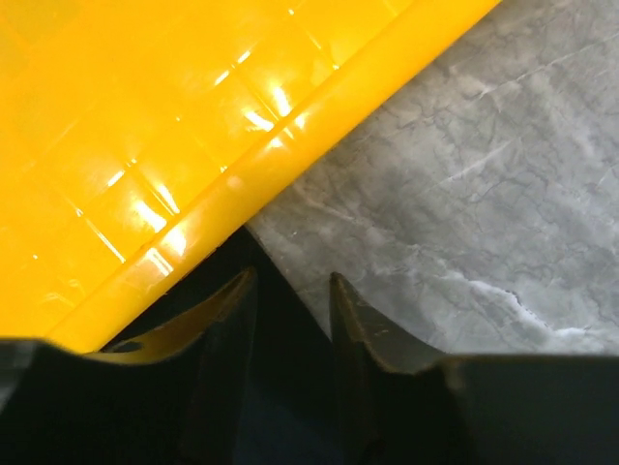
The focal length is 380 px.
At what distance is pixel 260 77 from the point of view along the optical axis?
140 mm

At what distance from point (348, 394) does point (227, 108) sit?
0.109 metres

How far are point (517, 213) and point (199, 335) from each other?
0.127m

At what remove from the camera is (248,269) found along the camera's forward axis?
5.74 inches

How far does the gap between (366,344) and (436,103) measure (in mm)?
102

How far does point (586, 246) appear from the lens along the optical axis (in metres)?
0.148

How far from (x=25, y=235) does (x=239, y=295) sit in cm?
10.3

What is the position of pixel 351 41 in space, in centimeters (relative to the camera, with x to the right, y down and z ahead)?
(1.6, -7.0, 13.6)

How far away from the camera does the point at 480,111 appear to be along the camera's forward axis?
5.56 inches

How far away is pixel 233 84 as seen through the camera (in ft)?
0.460

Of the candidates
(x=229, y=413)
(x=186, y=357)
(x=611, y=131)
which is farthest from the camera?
(x=611, y=131)

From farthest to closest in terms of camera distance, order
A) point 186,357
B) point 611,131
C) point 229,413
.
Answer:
point 611,131, point 229,413, point 186,357

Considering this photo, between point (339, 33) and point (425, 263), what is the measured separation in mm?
92

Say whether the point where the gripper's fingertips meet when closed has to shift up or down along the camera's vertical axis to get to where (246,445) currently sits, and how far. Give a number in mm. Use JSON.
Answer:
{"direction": "down", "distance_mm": 73}

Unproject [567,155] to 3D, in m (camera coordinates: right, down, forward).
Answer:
(0.099, -0.030, 0.143)

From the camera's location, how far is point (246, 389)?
15.9 centimetres

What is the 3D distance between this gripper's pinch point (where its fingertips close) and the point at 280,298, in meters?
0.011

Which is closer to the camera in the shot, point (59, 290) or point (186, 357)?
point (186, 357)

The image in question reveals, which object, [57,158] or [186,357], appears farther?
[57,158]

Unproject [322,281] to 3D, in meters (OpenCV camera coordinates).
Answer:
(0.006, 0.019, 0.153)

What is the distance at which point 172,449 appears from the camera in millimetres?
67

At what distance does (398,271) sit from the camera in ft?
0.497

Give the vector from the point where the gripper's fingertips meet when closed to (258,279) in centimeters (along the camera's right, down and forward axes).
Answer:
(-1.4, 0.0, 0.4)

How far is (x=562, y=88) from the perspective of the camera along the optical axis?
5.47 inches

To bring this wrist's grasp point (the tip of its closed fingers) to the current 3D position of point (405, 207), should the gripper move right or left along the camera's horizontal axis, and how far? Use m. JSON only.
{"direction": "right", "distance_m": 0.044}

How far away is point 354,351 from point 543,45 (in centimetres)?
13.4
